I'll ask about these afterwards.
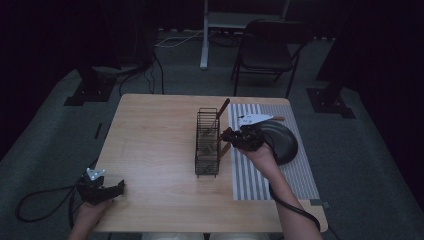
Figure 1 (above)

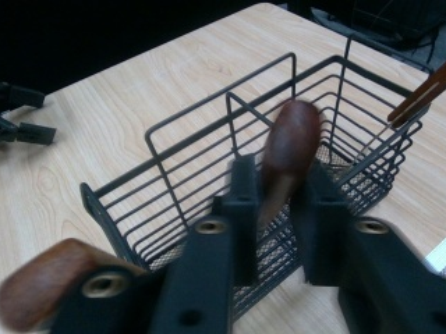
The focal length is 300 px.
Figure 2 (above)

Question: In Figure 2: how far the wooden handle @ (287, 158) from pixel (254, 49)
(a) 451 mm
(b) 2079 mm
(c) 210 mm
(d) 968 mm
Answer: a

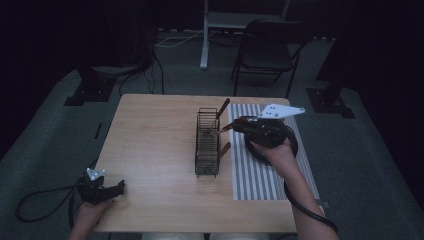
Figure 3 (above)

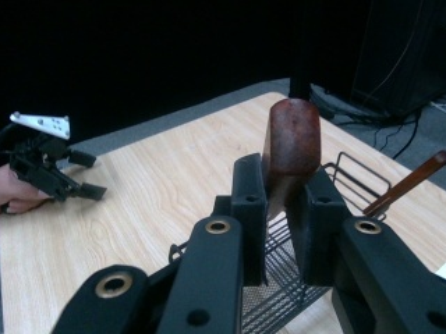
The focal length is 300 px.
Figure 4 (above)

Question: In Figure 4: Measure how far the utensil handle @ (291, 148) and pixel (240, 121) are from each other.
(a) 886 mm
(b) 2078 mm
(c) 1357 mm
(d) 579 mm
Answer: d

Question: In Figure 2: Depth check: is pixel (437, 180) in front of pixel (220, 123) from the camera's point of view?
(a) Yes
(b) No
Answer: b

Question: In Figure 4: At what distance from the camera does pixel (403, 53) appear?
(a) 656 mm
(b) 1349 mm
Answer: b

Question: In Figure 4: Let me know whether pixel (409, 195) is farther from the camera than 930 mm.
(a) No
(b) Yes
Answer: a

